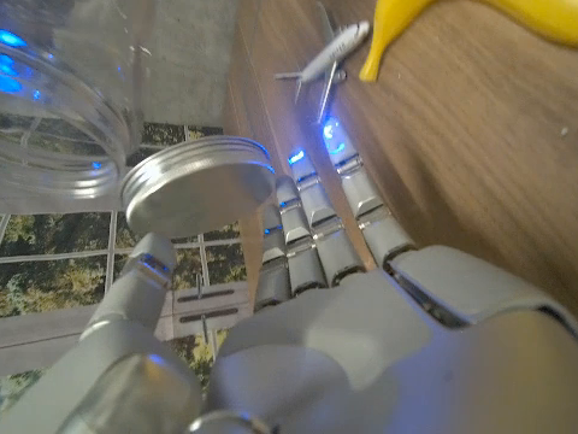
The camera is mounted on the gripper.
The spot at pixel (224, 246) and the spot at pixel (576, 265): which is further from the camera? spot at pixel (224, 246)
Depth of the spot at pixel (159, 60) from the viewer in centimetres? 81.7
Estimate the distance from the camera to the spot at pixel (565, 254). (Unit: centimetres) 13.0
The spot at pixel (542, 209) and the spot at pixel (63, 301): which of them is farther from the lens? spot at pixel (63, 301)
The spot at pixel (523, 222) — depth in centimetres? 14.7
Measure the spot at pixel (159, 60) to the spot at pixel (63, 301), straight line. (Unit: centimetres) 63.7
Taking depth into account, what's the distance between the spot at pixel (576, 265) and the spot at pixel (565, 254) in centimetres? 0.6
